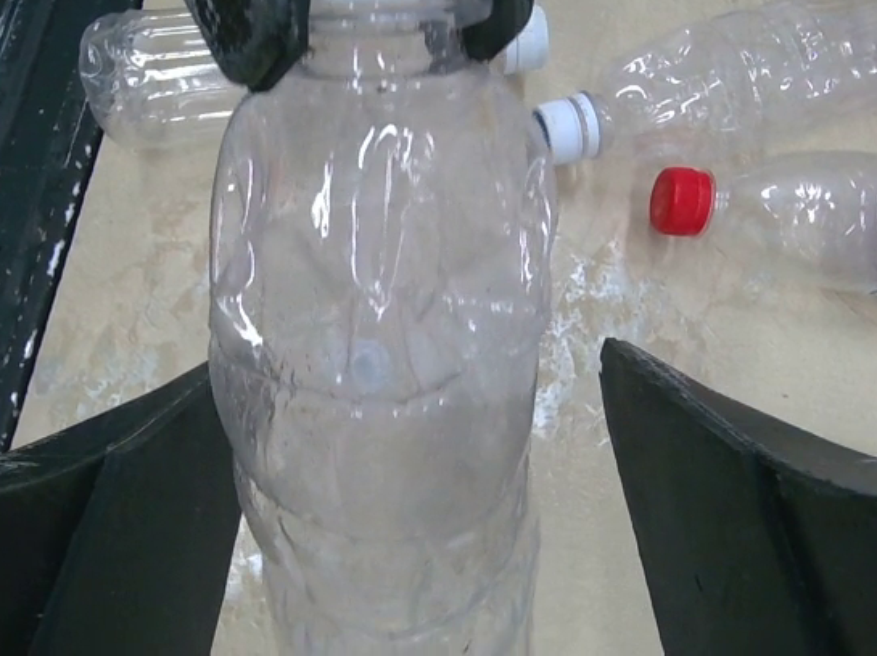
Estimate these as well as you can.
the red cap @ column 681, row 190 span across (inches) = 1.1
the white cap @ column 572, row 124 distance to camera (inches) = 11.3
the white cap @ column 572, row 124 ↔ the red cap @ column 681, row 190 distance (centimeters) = 5.7
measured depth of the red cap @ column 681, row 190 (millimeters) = 284
